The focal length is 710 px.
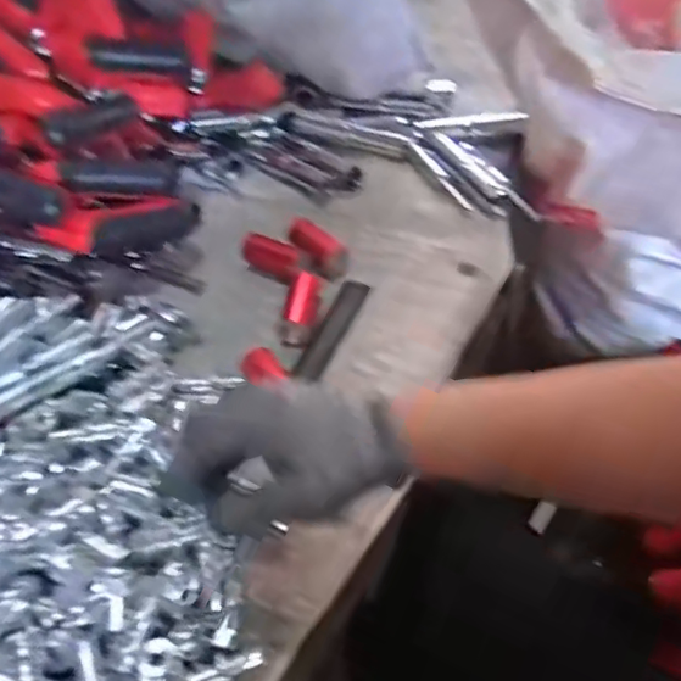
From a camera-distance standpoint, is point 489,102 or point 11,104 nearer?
point 11,104

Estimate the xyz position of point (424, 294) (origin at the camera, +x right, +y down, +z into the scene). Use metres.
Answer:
(0.076, -0.042, 0.640)

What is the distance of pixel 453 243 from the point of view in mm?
685

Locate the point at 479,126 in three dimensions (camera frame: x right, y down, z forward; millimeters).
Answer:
(156, -241, 795)

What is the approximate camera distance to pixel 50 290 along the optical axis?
66.2 cm

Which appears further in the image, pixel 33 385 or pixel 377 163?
pixel 377 163

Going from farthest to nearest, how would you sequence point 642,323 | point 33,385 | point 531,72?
point 642,323, point 531,72, point 33,385

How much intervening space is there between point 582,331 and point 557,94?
350mm

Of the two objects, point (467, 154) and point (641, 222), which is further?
point (467, 154)

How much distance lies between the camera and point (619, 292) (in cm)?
78.1

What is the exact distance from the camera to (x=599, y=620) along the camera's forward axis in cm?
57.0

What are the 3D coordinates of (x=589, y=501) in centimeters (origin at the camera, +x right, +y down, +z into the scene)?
(14.7, 9.5, 42.5)

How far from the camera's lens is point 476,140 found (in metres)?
0.79

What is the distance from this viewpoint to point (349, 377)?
58.0cm

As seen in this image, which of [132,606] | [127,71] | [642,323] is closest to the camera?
[132,606]

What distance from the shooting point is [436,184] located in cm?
74.7

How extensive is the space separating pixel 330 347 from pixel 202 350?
10.9 centimetres

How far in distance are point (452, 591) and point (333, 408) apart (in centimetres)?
27.8

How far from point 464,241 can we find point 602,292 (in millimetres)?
214

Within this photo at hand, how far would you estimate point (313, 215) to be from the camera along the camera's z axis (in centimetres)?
75.4

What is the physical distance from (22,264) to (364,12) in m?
0.48

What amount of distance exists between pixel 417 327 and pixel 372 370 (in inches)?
2.39

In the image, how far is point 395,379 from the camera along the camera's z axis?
0.57 meters
